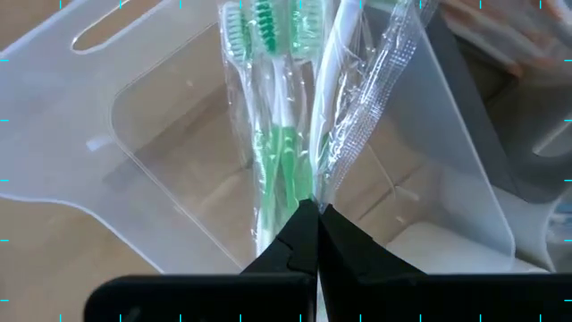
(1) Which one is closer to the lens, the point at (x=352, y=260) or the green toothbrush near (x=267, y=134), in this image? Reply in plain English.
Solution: Of the point at (x=352, y=260) and the green toothbrush near (x=267, y=134), the camera is closer to the point at (x=352, y=260).
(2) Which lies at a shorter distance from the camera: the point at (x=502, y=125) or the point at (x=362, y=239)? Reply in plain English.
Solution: Depth-wise, of the point at (x=502, y=125) and the point at (x=362, y=239), the nearer is the point at (x=362, y=239).
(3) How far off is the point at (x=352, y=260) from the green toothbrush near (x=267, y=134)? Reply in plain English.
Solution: The direct distance between the green toothbrush near (x=267, y=134) and the point at (x=352, y=260) works out to 9.7 centimeters.
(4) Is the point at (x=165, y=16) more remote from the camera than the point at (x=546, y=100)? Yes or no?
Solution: No
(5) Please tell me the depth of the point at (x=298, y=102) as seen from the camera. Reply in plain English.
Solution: The z-distance from the camera to the point at (x=298, y=102) is 13.8 centimeters.
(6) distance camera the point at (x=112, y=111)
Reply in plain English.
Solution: From the lens, the point at (x=112, y=111) is about 15.1 centimeters away.
